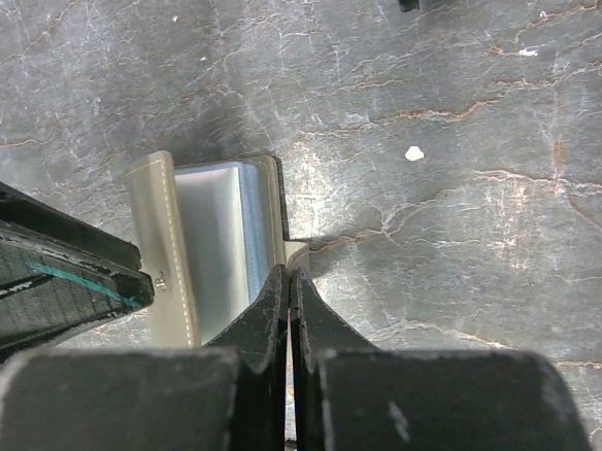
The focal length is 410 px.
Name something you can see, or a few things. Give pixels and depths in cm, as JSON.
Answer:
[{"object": "pale blue-white card", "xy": [212, 234], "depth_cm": 19.5}]

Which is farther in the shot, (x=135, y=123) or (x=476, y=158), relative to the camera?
(x=135, y=123)

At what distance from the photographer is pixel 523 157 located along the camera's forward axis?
161 millimetres

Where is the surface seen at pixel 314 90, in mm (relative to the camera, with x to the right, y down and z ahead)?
(6, -61, 184)

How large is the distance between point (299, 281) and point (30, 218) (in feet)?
0.365

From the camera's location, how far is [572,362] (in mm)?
165

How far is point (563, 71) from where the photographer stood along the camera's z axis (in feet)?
0.501

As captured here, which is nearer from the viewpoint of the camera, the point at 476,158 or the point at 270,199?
the point at 476,158

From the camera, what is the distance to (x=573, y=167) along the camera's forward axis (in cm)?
15.6

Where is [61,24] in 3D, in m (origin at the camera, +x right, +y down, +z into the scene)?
(-0.135, -0.114, 0.225)

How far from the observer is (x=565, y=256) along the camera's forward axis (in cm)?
16.1

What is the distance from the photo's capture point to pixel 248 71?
0.193 m

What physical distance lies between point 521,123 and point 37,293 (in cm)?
18.7

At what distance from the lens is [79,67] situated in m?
0.225

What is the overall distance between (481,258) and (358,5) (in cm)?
12.0

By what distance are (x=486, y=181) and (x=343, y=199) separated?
0.197 feet

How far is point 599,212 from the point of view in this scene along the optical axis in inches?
6.10

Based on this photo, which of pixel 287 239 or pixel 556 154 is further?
pixel 287 239
